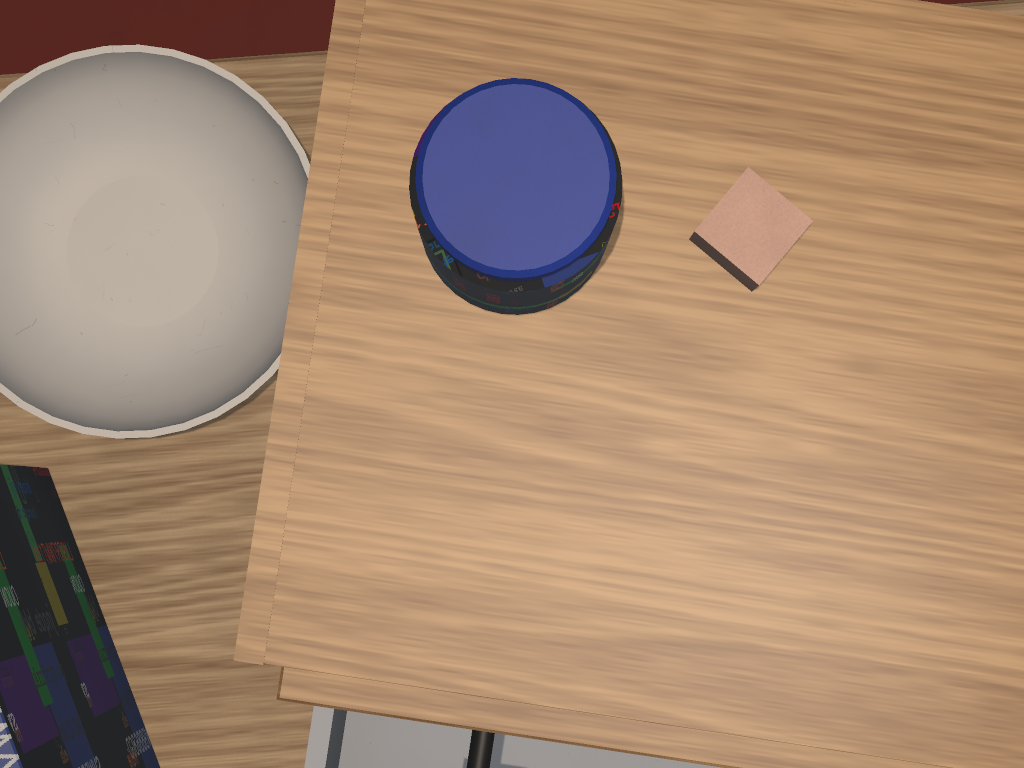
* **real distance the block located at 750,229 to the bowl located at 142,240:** 41 cm
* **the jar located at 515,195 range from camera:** 77 cm
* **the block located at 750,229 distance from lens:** 86 cm
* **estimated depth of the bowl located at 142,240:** 120 cm
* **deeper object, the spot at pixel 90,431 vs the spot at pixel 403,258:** the spot at pixel 90,431
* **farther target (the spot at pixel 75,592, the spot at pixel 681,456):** the spot at pixel 75,592
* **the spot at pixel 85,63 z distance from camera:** 116 cm
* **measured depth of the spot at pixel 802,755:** 89 cm
